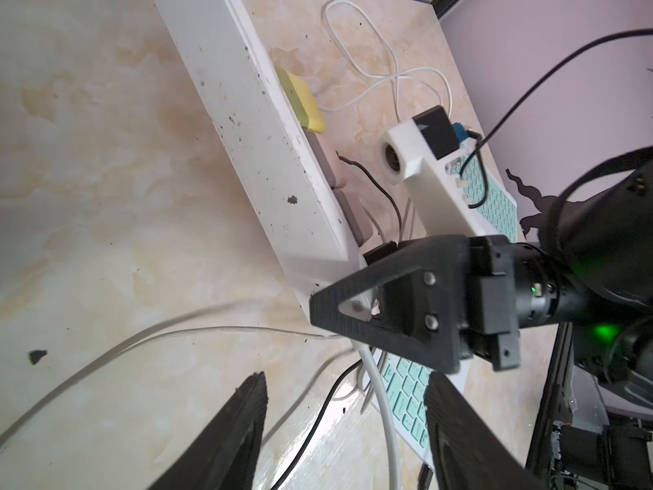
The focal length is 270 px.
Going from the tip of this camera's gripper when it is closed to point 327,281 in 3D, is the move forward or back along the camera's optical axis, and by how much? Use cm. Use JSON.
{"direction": "forward", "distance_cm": 6.2}

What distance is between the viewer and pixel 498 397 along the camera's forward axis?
1.298 feet

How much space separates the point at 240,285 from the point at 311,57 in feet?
0.820

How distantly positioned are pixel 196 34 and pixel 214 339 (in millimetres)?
176

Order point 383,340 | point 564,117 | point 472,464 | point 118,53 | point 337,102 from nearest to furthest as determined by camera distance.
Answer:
point 472,464 < point 383,340 < point 118,53 < point 337,102 < point 564,117

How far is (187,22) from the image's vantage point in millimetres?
150

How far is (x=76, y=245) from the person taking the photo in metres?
0.167

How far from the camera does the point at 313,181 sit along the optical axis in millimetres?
147

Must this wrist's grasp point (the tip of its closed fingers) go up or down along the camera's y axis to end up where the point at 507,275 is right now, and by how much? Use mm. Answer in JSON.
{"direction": "up", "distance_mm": 33}

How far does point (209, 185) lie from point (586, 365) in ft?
0.997

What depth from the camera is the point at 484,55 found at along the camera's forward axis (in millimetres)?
575

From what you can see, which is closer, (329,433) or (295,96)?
(295,96)

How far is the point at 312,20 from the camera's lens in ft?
1.045

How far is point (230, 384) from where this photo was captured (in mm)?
200

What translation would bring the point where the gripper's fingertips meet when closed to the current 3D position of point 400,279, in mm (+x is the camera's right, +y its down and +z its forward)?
(37, -29, 57)

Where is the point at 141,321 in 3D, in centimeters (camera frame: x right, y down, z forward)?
(-11.4, 4.4, 17.8)

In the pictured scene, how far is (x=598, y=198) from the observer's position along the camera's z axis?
0.153 meters

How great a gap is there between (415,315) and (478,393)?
0.311 metres

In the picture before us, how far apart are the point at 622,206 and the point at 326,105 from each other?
265 millimetres

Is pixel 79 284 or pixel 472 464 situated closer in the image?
pixel 472 464

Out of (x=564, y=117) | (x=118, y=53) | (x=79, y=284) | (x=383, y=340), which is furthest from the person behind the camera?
(x=564, y=117)

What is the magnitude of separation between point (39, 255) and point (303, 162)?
0.150 meters

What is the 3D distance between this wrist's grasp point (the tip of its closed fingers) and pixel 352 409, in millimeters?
182

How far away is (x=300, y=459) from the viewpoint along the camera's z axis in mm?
218

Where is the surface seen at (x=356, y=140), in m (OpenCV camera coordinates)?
(0.037, -0.118, 0.325)

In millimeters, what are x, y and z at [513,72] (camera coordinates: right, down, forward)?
(402, -346, 552)

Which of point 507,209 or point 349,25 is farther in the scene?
point 507,209
